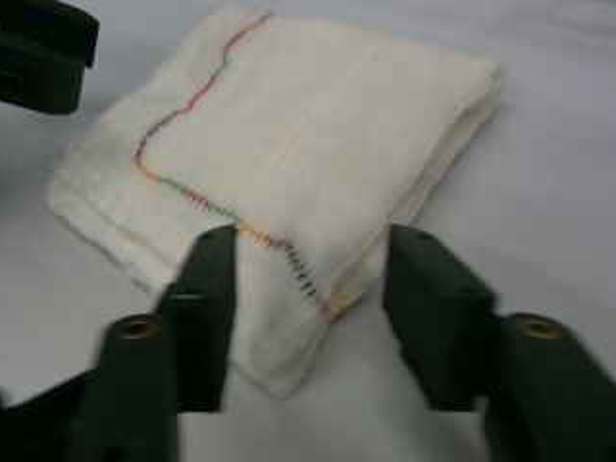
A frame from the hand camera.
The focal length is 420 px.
> Nearer to camera: point <434, 222>, or point <545, 31>?
Point <434, 222>.
> Nearer to camera: point <597, 39>, or point <332, 310>?
Point <332, 310>.
> Nearer to camera: point <235, 45>, or point <468, 199>?
Point <468, 199>.
> What's the depth to point <112, 345>?
Roughly 6 centimetres.
